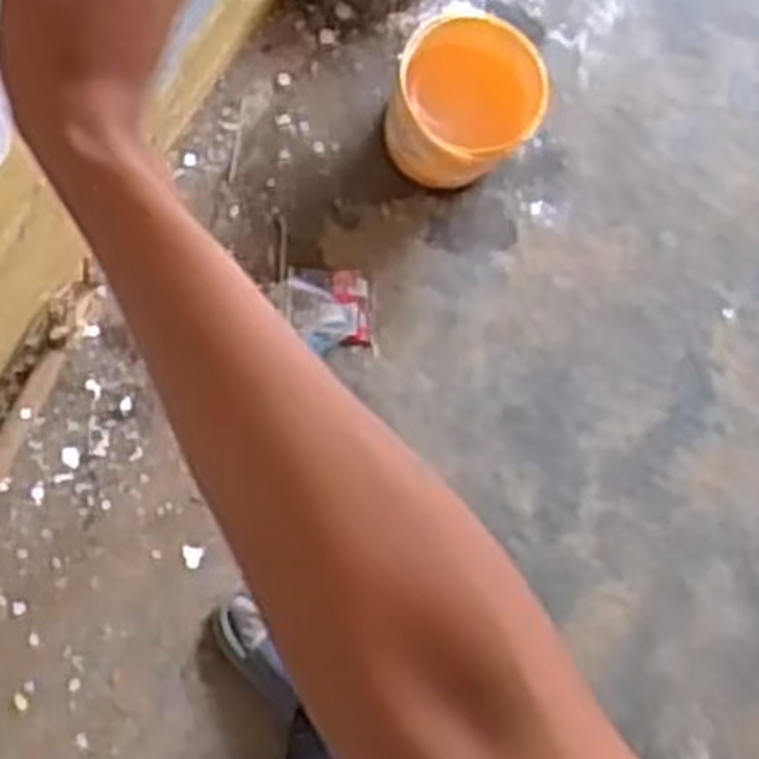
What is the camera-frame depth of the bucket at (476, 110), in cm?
144.2
